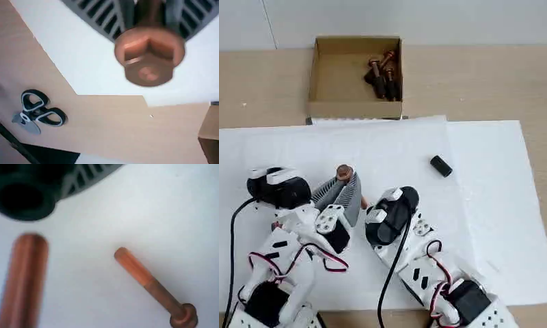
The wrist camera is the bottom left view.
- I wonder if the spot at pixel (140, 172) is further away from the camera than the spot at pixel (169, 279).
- No.
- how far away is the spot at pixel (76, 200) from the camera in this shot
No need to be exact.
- 10 centimetres.
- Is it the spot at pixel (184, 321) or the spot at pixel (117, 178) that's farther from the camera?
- The spot at pixel (184, 321).
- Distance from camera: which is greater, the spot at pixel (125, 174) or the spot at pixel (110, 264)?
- The spot at pixel (110, 264).
